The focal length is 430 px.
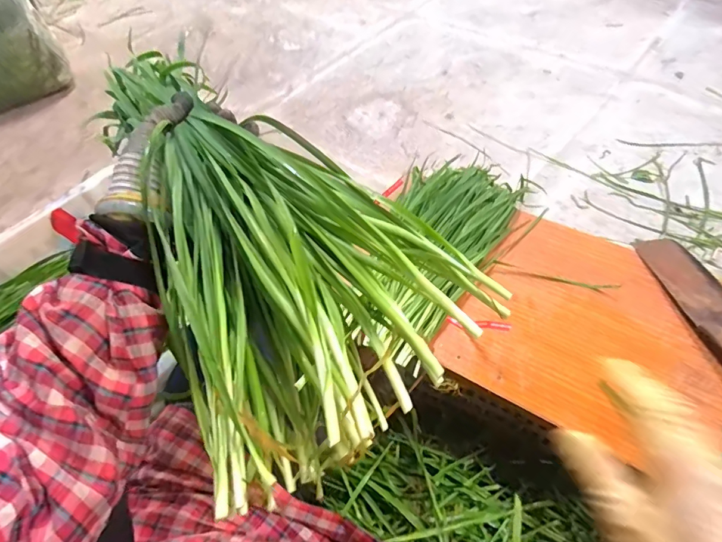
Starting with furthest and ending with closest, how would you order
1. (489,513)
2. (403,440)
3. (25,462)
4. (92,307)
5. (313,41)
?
1. (313,41)
2. (403,440)
3. (489,513)
4. (92,307)
5. (25,462)

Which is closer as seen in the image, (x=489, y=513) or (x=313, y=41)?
(x=489, y=513)

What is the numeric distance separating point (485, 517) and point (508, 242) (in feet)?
1.462

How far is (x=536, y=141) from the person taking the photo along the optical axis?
4.752ft

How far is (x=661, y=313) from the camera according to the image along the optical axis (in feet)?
2.175

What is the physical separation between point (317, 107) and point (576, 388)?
1394 mm

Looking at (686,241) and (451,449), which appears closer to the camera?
(451,449)

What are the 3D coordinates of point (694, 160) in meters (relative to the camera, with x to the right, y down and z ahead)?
(1.037, -0.342, 1.341)

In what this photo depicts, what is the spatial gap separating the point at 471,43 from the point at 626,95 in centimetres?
68.2

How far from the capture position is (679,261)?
71.9 centimetres

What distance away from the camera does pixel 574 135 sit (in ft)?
4.799

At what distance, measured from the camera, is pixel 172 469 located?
1.437 ft

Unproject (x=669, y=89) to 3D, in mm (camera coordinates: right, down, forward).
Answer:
(1136, -667, 1589)

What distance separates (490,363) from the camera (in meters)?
0.638

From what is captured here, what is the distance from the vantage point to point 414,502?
668 mm

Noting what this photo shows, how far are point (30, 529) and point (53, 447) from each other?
48 millimetres

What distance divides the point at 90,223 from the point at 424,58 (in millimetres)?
1768

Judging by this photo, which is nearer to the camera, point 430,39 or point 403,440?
point 403,440

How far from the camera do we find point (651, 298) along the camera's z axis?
0.675 m

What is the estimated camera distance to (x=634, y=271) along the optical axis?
705mm

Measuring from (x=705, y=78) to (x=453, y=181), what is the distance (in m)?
1.475

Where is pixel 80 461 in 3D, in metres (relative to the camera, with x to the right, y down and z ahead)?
(-0.193, 0.131, 0.297)

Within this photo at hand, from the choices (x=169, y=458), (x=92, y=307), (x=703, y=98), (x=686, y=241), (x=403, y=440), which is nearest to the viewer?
(x=92, y=307)
